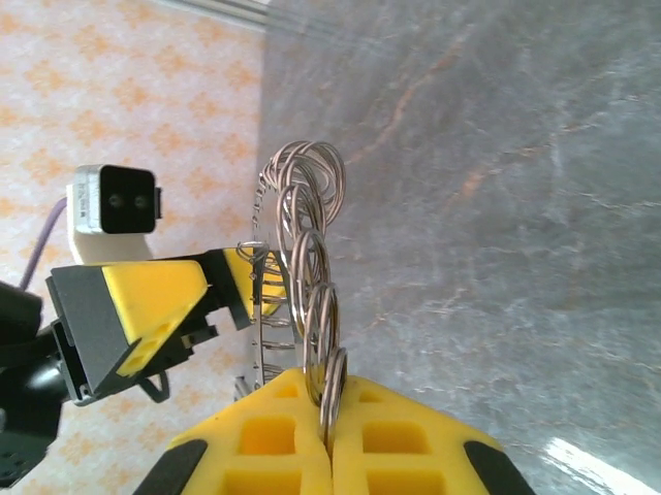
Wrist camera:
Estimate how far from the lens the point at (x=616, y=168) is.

Looks like 0.188m.

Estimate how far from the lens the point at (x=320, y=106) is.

Looks like 0.495m.

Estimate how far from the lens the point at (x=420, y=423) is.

Looks like 0.069m.

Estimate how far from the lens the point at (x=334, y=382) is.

Looks like 0.076m.

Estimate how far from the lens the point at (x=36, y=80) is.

Looks like 0.646m.

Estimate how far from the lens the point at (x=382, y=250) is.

Looks like 0.363m.

